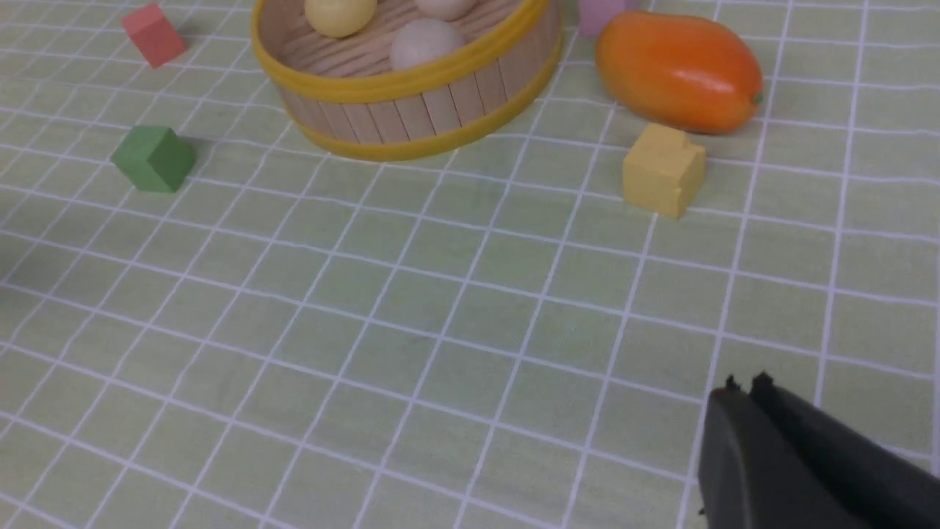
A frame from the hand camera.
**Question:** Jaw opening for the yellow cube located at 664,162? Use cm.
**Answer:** 4.8 centimeters

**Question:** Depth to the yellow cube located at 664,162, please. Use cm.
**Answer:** 37.3 centimeters

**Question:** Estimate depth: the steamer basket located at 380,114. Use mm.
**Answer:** 441 millimeters

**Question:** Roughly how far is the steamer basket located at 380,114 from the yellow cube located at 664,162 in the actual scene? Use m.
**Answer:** 0.188 meters

